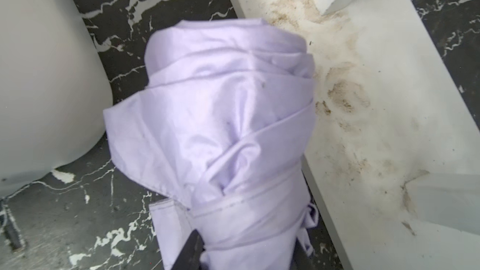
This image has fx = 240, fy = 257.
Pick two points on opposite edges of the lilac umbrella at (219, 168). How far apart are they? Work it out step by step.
Physical size ≈ 6.7 cm
Opposite edges: (121, 170), (300, 167)
Apparent size = √((300 - 121)² + (170 - 167)²) = 179 px
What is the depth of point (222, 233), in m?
0.070
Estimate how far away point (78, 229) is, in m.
0.152
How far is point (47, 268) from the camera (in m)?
0.145
